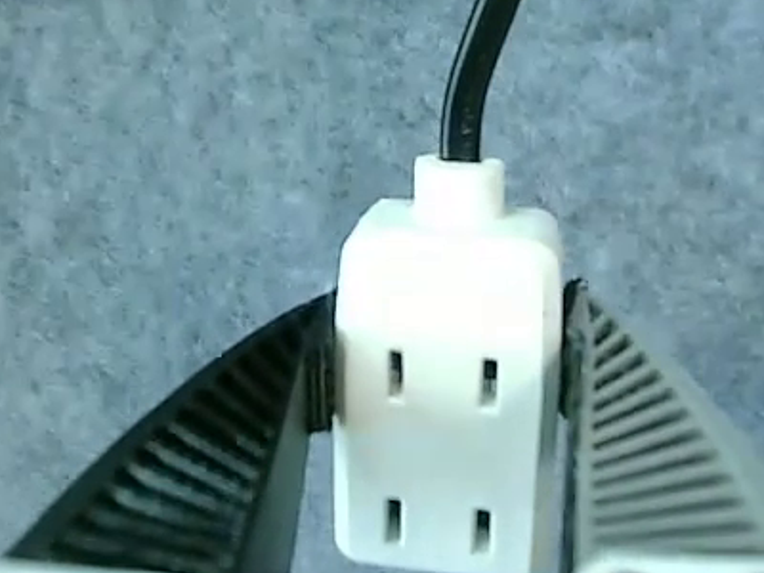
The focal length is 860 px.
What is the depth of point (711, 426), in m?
0.101
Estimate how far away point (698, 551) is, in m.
0.083
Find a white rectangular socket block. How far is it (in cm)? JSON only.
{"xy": [449, 281], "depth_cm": 12.4}
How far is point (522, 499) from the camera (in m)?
0.131
